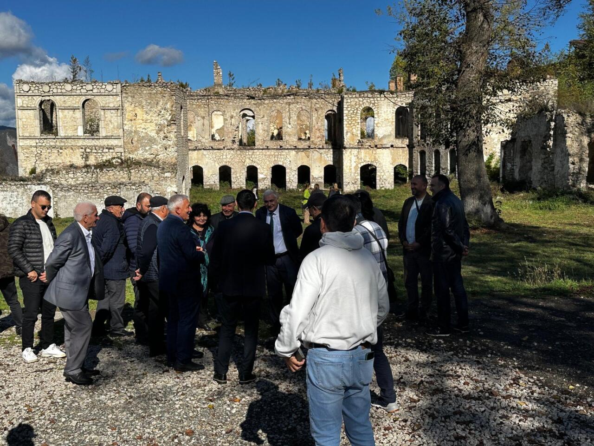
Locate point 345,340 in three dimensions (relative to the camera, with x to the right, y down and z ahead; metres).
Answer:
(0.30, 0.71, 3.07)

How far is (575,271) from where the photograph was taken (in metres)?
9.98

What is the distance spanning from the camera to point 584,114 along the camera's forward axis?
2252 cm

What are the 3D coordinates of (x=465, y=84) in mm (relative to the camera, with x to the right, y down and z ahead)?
(5269, -4324, 15773)

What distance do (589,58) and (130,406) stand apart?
112 feet

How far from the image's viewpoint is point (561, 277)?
9.52 meters

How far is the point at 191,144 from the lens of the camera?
3466cm

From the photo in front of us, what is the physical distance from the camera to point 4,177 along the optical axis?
2412 centimetres

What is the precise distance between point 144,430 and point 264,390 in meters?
1.22

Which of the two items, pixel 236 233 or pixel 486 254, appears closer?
pixel 236 233

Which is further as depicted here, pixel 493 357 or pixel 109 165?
pixel 109 165

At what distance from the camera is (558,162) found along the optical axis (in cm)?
2336

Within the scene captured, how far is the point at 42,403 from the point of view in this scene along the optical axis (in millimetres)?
4926

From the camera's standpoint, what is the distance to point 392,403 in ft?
14.8

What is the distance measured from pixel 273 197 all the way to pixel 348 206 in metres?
3.75

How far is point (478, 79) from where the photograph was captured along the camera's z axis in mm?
15758

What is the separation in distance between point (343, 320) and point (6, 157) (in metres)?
35.8

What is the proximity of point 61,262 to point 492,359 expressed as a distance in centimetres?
477

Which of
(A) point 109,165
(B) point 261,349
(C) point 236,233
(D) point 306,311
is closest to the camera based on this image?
(D) point 306,311

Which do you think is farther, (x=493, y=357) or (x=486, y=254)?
(x=486, y=254)

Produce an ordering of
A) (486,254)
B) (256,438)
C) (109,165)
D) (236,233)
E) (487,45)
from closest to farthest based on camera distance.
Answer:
(256,438) → (236,233) → (486,254) → (487,45) → (109,165)

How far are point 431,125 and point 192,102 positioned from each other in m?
22.4

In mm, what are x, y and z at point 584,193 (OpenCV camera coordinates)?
(12352, -1288, 21672)
